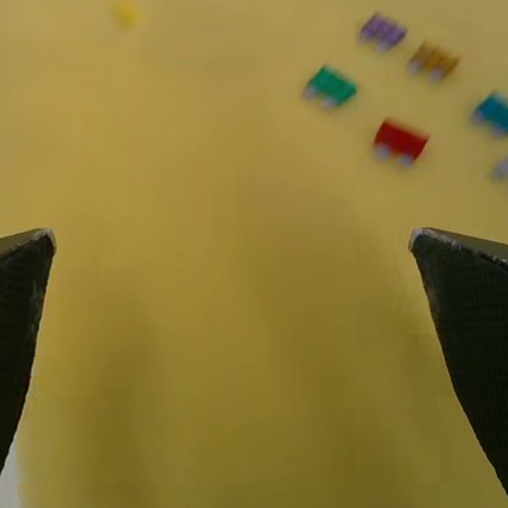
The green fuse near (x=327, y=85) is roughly 18 millimeters across.
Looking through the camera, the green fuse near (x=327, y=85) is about 224 millimeters away.
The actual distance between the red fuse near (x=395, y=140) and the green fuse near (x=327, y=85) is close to 39 millimeters.
